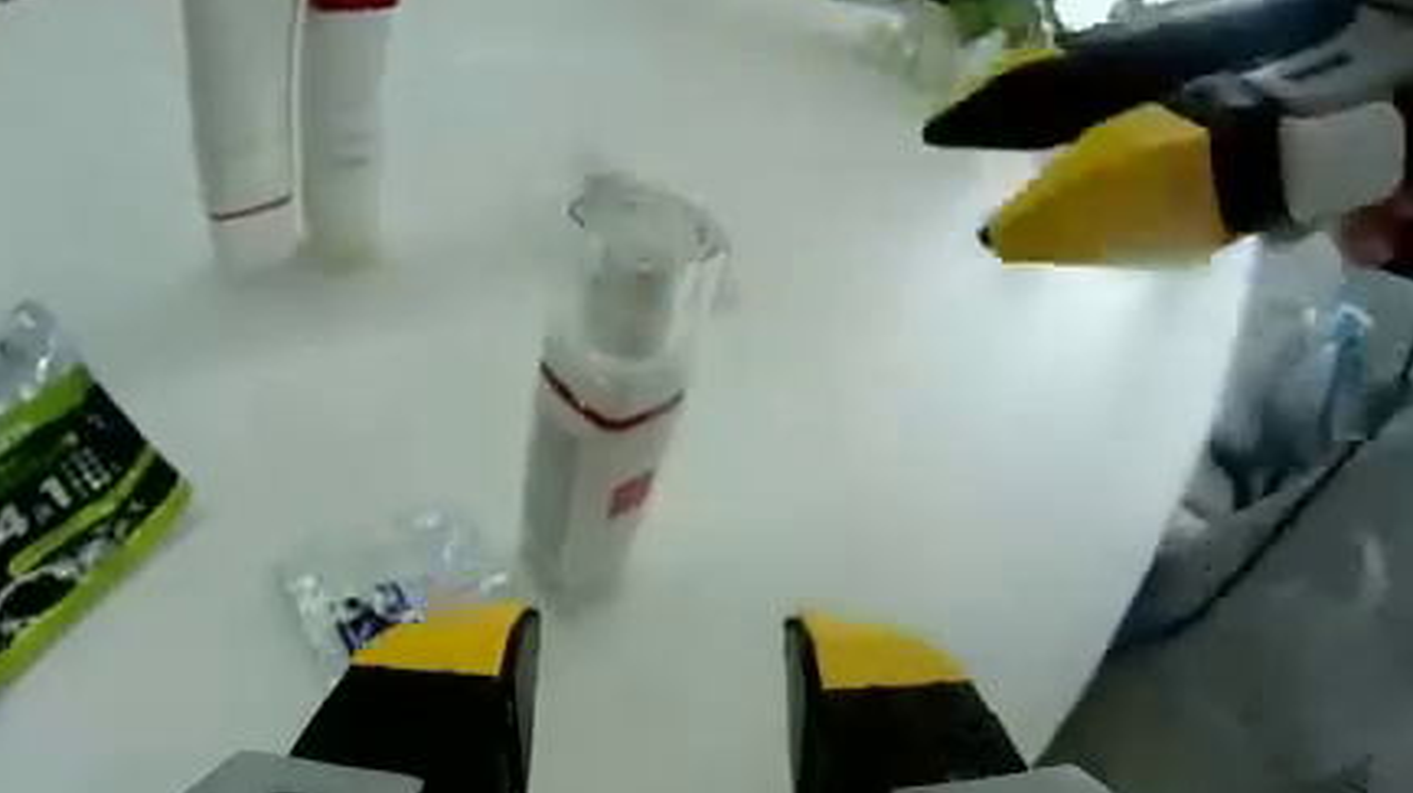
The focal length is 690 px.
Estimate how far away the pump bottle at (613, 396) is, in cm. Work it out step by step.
Physical size ≈ 3.4 cm
Edge pixels: (535, 381), (682, 411)
Size in pixels = √((682 - 535)² + (411 - 381)²) = 150 px
Depth = focal length × physical size / size in pixels = 690 × 3.4 / 150 = 15.6 cm
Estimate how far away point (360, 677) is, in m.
0.079
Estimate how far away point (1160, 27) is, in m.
0.141
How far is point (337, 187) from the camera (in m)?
0.270
